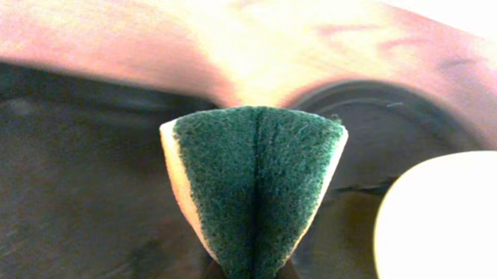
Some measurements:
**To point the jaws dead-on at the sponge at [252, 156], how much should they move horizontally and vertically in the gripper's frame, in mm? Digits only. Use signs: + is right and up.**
(+2, +35)

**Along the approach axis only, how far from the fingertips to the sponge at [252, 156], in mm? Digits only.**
6

